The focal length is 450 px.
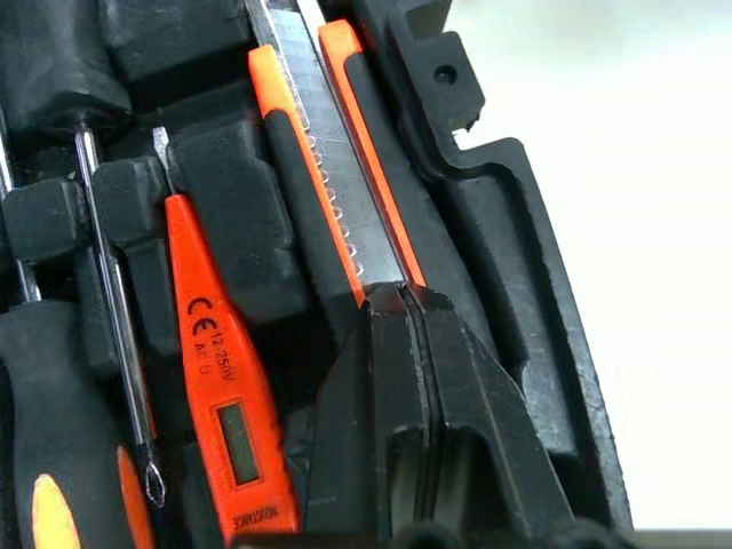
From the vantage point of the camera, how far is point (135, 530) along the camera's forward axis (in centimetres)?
9.5

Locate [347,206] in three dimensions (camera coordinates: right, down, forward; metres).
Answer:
(-0.004, -0.017, 0.105)

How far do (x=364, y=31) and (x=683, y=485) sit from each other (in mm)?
135

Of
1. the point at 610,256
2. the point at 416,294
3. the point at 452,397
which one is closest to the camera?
the point at 452,397

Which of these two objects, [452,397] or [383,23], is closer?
[452,397]

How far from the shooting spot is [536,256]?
0.318ft

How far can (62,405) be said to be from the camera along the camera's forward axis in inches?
3.84

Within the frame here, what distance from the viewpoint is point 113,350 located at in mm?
101

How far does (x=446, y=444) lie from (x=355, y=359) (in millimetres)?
20

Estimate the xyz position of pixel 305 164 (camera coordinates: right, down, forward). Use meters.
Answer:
(-0.014, -0.026, 0.104)

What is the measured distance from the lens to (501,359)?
0.099 m

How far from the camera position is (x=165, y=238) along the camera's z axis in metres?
0.106

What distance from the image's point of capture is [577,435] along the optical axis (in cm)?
9.0

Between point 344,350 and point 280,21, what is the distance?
0.087 m

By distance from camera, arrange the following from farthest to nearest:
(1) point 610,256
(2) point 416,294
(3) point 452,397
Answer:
(1) point 610,256 > (2) point 416,294 > (3) point 452,397

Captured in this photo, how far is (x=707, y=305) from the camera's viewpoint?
11.3 centimetres

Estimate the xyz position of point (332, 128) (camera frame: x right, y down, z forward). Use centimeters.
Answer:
(-0.8, -3.6, 10.8)

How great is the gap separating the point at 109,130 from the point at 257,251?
0.186 feet

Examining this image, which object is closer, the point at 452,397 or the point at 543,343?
the point at 452,397

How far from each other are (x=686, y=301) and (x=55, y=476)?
0.499 feet

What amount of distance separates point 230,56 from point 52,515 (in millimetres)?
113

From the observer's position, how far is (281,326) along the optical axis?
103 mm
